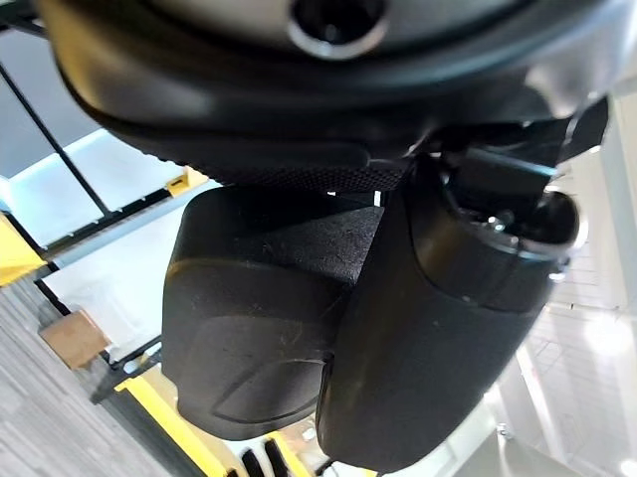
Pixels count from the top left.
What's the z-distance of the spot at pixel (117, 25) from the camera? Seen from the camera, the spot at pixel (117, 25) lies at a depth of 45 millimetres.
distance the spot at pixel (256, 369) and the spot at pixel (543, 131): Straight-line distance, the spot at pixel (256, 369) to the spot at pixel (543, 131): 139 millimetres.
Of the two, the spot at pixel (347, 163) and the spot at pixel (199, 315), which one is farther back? Between the spot at pixel (199, 315) and the spot at pixel (347, 163), the one that lies farther from the camera is the spot at pixel (199, 315).
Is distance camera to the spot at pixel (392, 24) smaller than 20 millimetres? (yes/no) no
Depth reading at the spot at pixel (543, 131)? The depth at the spot at pixel (543, 131) is 61 millimetres.
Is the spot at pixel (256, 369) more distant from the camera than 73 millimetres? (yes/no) yes
